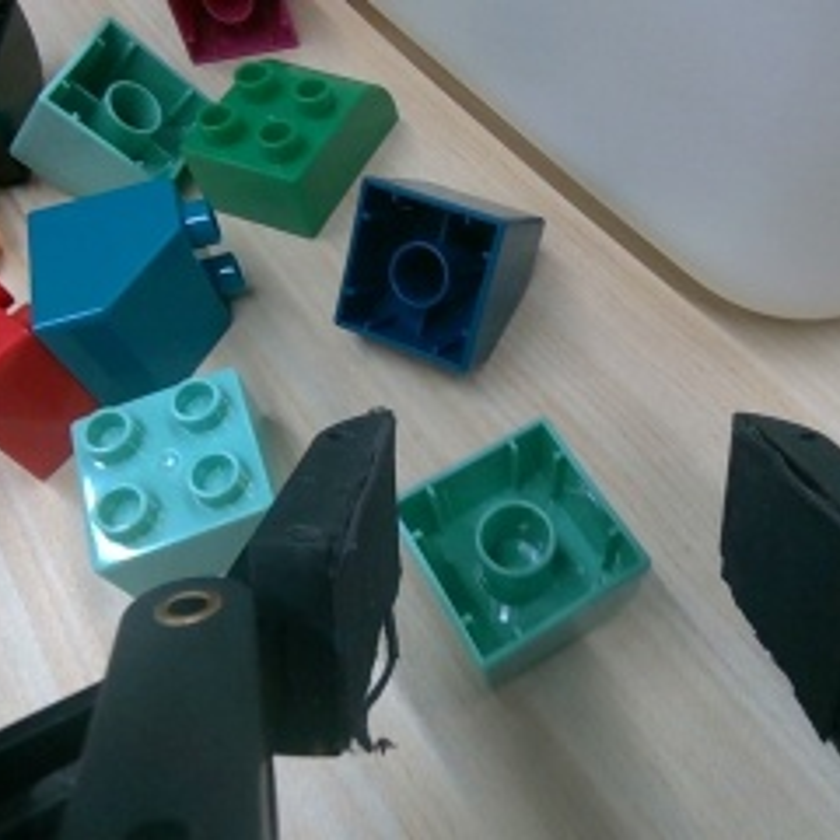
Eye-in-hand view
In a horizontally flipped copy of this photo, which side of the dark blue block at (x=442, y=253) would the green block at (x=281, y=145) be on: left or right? right
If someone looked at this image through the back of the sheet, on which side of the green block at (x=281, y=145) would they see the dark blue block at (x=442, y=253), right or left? left
